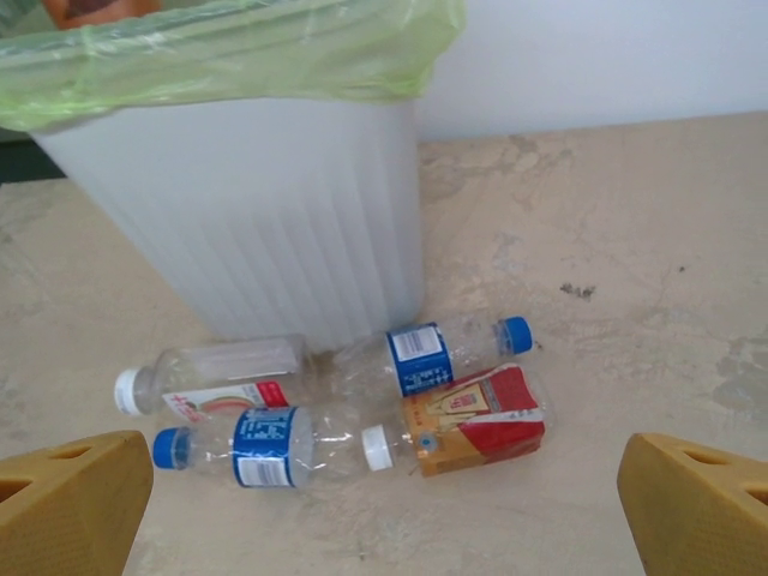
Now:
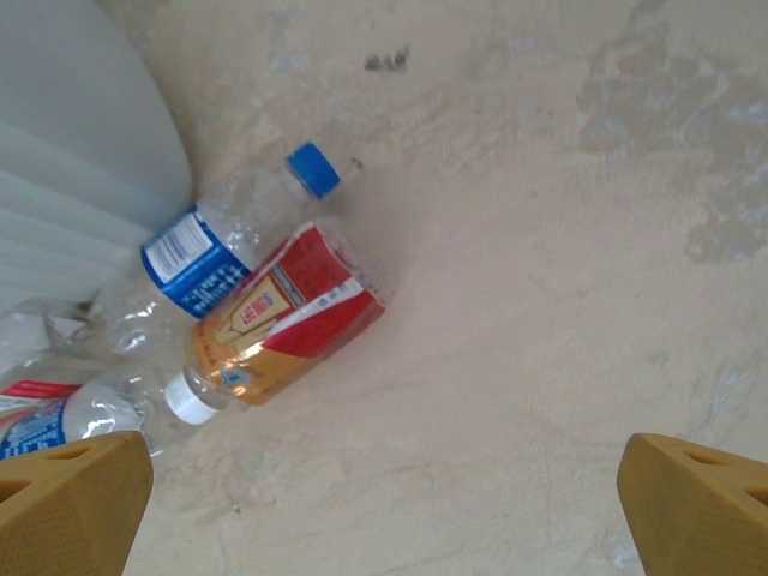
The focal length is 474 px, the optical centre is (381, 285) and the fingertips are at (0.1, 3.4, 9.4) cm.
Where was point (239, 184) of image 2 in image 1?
[468, 321]
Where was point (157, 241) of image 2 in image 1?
[402, 334]
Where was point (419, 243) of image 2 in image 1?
[572, 414]
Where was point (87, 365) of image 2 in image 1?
[303, 395]
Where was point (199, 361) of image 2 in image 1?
[406, 420]
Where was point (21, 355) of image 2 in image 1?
[280, 366]
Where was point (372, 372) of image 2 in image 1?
[509, 494]
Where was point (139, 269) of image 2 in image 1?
[384, 345]
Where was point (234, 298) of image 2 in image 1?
[446, 389]
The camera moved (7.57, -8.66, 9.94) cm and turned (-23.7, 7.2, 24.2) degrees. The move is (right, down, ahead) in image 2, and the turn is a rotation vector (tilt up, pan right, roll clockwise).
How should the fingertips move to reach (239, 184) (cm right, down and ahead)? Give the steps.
Match in image 1: (468, 321)
Lens distortion: small
With the camera's turn undone = (468, 321) rotated by (23.7, -7.2, -24.2) degrees = (377, 96)
Shift in x = 377 - 239 = 138 px
Pixels from centre = 377 - 381 = -4 px
Depth = (focal length · move right - pixels from centre · move ahead) / shift = (474 · 7.57 - (-4) · 9.94) / 138 = (3588.18 - (-39.76)) / 138 = 3627.94 / 138 = 26.3 cm
Right of the camera = (x - centre x) · depth / focal length = (239 - 381) · 26.3 / 474 = -7.9 cm
Down from the camera = (y - centre y) · depth / focal length = (184 - 285) · 26.3 / 474 = -5.6 cm
Offset = (right, down, depth) - fingertips = (-7.9, -5.6, 26.3) - (0.1, 3.4, 9.4) = (-8.0, -9.0, 16.9) cm
Is that point where the fingertips would close? no
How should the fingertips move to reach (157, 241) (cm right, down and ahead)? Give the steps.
Match in image 1: (402, 334)
Lens distortion: small
With the camera's turn undone = (402, 334) rotated by (23.7, -7.2, -24.2) degrees = (319, 138)
Shift in x = 319 - 157 = 162 px
Pixels from centre = 319 - 381 = -62 px
Depth = (focal length · move right - pixels from centre · move ahead) / shift = (474 · 7.57 - (-62) · 9.94) / 162 = (3588.18 - (-616.28)) / 162 = 4204.46 / 162 = 26.0 cm
Right of the camera = (x - centre x) · depth / focal length = (157 - 381) · 26.0 / 474 = -12.3 cm
Down from the camera = (y - centre y) · depth / focal length = (241 - 285) · 26.0 / 474 = -2.4 cm
Offset = (right, down, depth) - fingertips = (-12.3, -2.4, 26.0) - (0.1, 3.4, 9.4) = (-12.4, -5.8, 16.6) cm
Is that point where the fingertips would close? no
